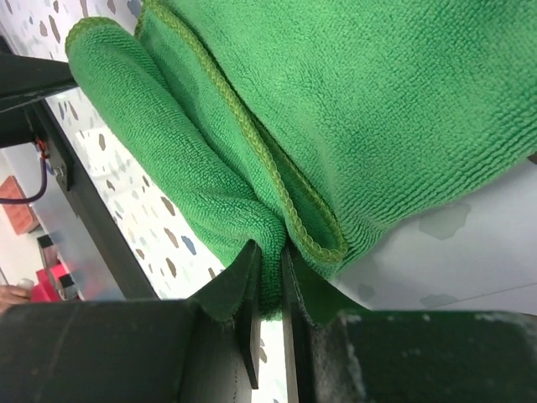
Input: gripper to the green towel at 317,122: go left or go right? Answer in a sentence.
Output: The answer is right.
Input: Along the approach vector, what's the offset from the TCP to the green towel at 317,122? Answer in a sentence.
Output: I'd say 1.0 cm.
